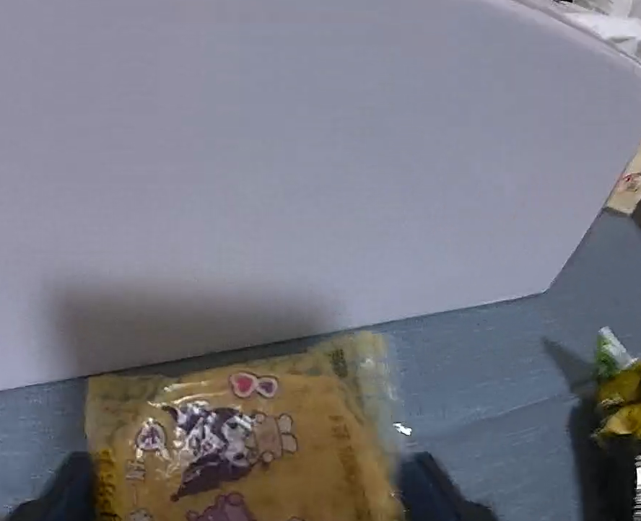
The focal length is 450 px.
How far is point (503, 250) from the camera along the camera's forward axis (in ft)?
0.517

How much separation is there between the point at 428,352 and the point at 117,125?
13.1 centimetres

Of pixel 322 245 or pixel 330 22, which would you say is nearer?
pixel 330 22

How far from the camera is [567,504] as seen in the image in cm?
12.6

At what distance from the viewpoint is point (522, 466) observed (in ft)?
0.440

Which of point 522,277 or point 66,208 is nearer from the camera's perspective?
point 66,208

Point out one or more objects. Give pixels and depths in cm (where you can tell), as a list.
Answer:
- yellow-green wrapper [638,402]
- yellow cartoon-printed snack packet [255,503]: 9.2 cm

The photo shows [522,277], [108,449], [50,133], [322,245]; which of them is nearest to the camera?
[50,133]

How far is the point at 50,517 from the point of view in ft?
0.215

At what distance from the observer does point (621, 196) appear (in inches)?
11.24

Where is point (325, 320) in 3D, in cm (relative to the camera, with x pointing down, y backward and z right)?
(2.0, -14.9, 0.2)

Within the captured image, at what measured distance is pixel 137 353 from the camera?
125 millimetres

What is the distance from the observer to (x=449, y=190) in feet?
0.400

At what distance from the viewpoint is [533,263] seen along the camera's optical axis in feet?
0.570

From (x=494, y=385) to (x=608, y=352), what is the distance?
0.049 metres

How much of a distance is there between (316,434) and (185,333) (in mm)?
50

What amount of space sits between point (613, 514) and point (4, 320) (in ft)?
0.711

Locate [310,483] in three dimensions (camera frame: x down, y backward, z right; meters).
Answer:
(0.054, -0.098, -0.001)
